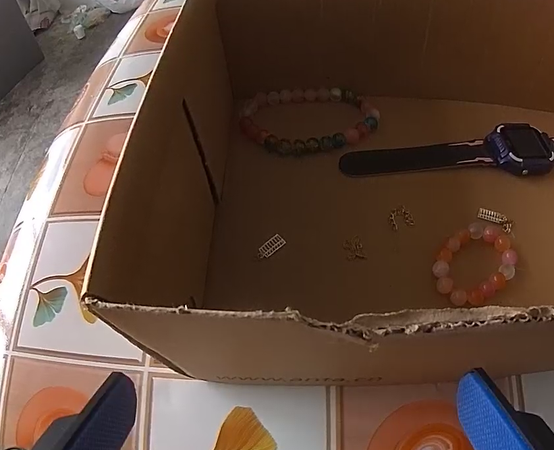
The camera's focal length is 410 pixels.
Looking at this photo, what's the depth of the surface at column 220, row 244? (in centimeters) Its depth is about 23.8 centimeters.
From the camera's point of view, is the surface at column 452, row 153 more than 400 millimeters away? no
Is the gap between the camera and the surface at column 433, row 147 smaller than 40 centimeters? yes
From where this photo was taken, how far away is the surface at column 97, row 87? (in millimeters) It's 342 millimeters away.
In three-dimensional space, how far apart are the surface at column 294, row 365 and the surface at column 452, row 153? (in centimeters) 18.9 centimeters
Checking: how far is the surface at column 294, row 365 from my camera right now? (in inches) It's 5.6 inches away.
